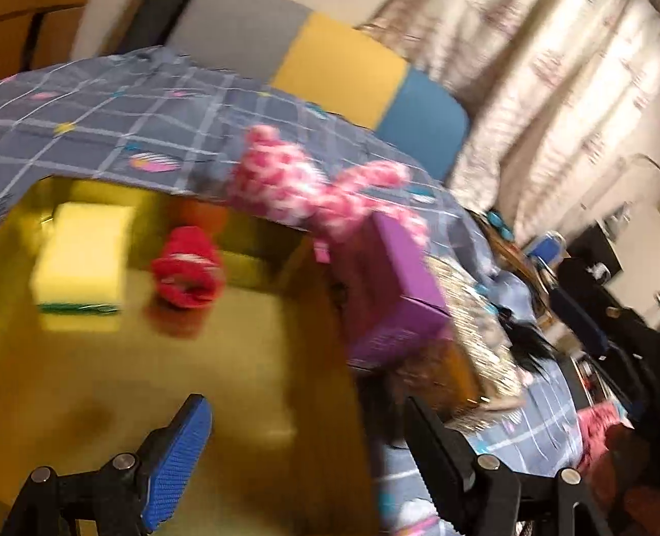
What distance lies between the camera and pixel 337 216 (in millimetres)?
328

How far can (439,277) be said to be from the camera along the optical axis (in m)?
0.280

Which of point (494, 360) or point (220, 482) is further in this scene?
point (494, 360)

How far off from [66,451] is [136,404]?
2.41 inches

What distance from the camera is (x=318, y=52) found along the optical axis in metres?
0.843

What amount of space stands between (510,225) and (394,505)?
1397 millimetres

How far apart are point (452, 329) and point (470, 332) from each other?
0.021m

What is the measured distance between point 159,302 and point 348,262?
0.160m

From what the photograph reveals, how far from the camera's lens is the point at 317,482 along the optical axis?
7.47 inches

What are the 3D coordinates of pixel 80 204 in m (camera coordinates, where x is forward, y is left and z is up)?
(0.211, 0.218, 0.066)

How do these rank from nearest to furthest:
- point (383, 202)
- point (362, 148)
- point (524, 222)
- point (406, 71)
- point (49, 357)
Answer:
point (49, 357) < point (383, 202) < point (362, 148) < point (406, 71) < point (524, 222)

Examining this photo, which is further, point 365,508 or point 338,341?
point 338,341

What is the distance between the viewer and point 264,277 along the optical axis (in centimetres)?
31.1

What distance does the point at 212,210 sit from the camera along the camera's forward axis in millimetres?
271

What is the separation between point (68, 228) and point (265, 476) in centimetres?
24.6

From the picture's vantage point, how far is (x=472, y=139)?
1.118 m

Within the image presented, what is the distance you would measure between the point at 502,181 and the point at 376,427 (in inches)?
55.63

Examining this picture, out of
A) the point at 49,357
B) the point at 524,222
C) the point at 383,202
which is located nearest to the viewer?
the point at 49,357

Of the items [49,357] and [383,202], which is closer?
[49,357]

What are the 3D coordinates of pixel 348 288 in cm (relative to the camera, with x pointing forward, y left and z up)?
(24.9, -1.5, -1.6)

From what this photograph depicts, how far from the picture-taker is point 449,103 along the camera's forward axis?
1065 millimetres

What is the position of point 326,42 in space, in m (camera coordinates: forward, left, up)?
(0.833, -0.005, 0.743)

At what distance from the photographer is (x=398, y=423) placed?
0.241m
